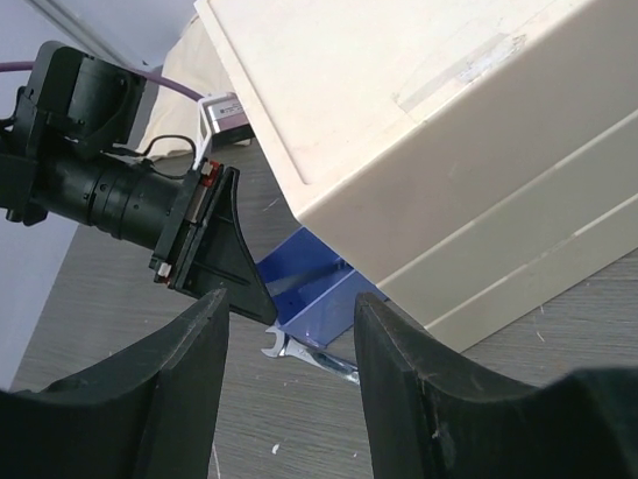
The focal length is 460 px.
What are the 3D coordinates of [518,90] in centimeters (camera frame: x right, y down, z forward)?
(7.5, -5.6, 17.7)

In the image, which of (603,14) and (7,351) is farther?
(7,351)

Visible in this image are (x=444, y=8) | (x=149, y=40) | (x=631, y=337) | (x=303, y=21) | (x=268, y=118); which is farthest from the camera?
(x=149, y=40)

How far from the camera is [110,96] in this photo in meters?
0.298

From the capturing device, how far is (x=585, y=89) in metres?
0.190

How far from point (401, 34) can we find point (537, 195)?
0.105m

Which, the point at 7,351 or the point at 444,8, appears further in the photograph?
the point at 7,351

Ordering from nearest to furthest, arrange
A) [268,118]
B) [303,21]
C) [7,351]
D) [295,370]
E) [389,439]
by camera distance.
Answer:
[389,439] → [268,118] → [303,21] → [295,370] → [7,351]

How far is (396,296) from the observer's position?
10.32 inches

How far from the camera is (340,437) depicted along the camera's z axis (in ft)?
1.259

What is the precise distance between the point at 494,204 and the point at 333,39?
0.367 feet

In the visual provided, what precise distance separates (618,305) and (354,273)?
0.187 m

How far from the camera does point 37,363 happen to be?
0.659m

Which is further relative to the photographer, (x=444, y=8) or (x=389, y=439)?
(x=444, y=8)

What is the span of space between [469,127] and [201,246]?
0.209 metres

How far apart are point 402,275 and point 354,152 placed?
0.088m

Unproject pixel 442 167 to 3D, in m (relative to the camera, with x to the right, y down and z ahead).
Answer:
(0.051, -0.030, 0.191)

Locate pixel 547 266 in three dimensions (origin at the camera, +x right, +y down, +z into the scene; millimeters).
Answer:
(147, 17, 300)

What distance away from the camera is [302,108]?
21.2cm

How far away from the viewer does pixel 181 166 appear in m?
0.675

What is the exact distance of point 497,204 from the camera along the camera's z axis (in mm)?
226

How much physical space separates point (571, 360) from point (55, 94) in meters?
0.393

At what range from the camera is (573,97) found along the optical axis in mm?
191
